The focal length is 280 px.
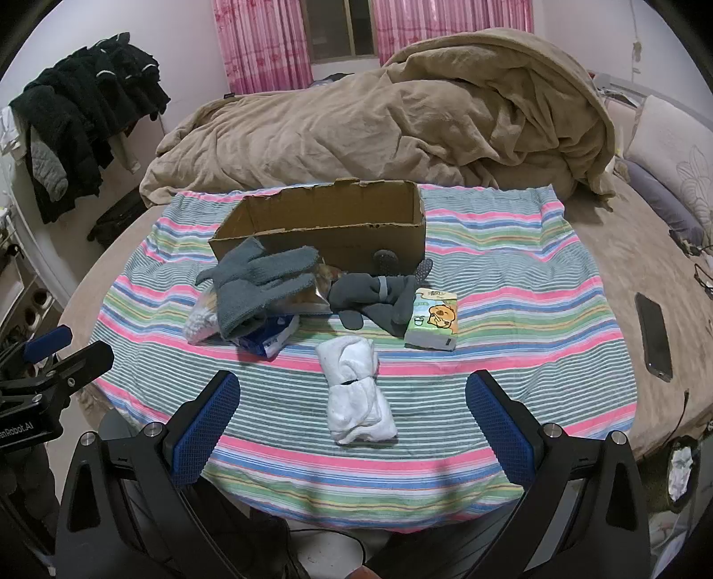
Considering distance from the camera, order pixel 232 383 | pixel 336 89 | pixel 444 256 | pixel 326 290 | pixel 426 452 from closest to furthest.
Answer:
pixel 232 383, pixel 426 452, pixel 326 290, pixel 444 256, pixel 336 89

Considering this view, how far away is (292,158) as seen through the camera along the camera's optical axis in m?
0.502

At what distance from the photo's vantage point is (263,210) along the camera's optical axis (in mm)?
393

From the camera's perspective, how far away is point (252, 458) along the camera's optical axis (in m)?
0.208

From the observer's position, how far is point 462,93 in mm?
373

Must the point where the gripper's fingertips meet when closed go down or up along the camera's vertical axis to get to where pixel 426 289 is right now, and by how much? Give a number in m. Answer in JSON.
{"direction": "up", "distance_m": 0.039}

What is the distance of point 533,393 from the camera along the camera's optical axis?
0.666ft

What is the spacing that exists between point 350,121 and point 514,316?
42.9cm

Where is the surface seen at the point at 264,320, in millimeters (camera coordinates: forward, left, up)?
(243, 80, -26)

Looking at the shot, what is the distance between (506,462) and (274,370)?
0.217 metres

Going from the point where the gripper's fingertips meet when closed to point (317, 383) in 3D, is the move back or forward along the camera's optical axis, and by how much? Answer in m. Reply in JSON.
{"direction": "forward", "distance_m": 0.107}

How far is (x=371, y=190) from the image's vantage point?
359mm

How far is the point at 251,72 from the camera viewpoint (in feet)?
6.539

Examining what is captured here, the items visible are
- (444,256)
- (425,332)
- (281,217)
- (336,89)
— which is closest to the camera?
(425,332)

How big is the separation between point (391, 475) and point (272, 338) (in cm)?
16.4

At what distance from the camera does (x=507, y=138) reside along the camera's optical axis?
1.242 feet

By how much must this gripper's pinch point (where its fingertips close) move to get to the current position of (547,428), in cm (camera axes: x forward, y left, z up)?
(-6.7, -6.1, -0.7)

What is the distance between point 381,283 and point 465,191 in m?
0.276

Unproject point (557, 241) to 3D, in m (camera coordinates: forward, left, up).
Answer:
(0.339, -0.323, 0.079)

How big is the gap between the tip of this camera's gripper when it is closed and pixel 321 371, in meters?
0.122

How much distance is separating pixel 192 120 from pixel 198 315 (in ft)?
2.467

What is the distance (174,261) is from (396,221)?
395mm

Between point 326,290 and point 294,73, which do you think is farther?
point 294,73

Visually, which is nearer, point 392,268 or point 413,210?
point 392,268

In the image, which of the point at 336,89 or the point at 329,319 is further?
the point at 336,89

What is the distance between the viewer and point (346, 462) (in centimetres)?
20.5

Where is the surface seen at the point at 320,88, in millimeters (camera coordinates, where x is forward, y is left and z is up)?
(647, 94, 601)
